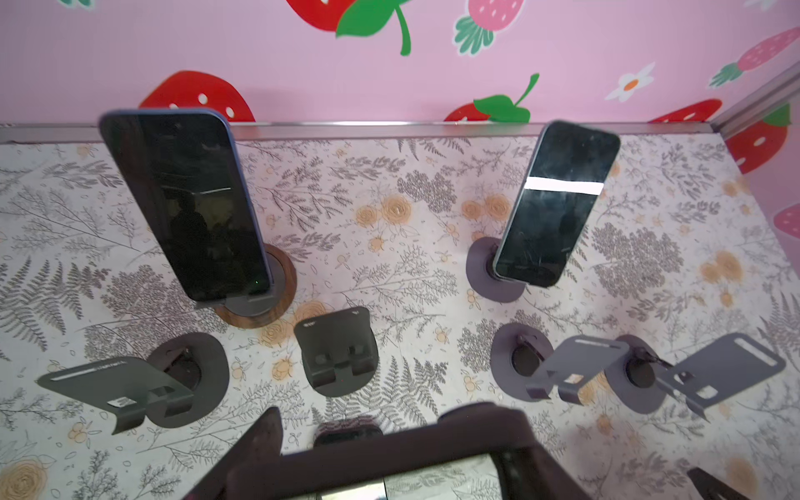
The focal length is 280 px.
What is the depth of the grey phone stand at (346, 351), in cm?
24.3
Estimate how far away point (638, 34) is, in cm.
36.5
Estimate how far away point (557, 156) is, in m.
0.257
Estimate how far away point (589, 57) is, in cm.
38.6
